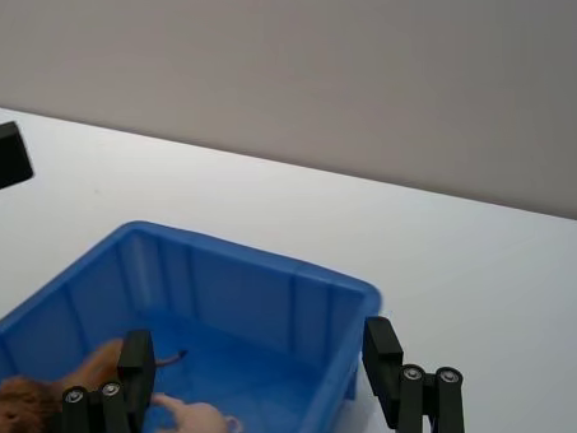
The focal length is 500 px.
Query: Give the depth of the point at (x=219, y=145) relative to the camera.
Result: 60.4 centimetres
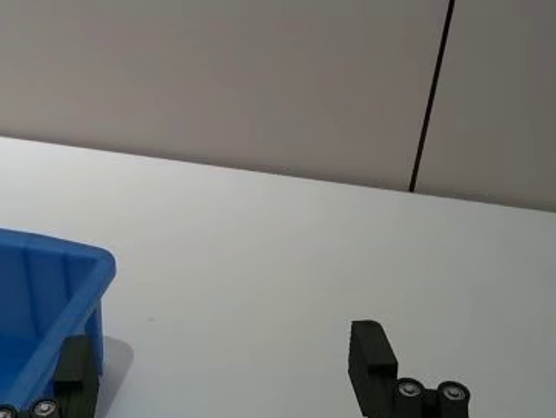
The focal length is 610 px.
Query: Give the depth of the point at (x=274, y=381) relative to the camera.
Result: 35.7 centimetres
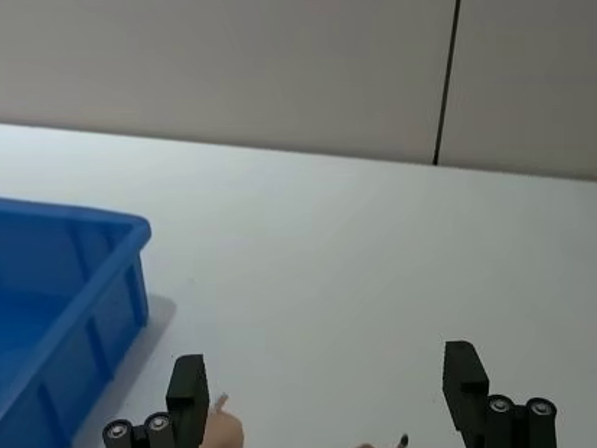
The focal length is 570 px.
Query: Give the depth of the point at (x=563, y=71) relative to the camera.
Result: 48.6 centimetres
